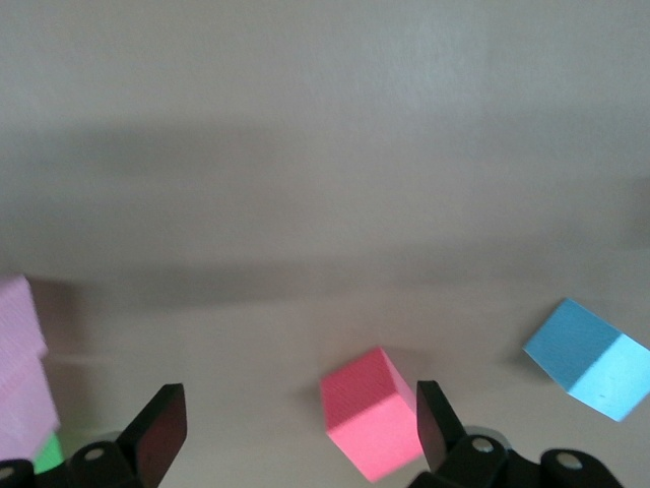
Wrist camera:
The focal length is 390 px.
In this gripper-camera shot, is the light blue cube at <589, 358> positioned within 500 millimetres of the fingertips, measured point to point?
1. Yes 2. No
1
If the loose red cube at <371, 412> stays put, does the gripper need to shift left to align with it?
1. Yes 2. No
2
Up or down: which image direction moves the gripper toward the loose red cube at <371, 412>?
1. up 2. down
2
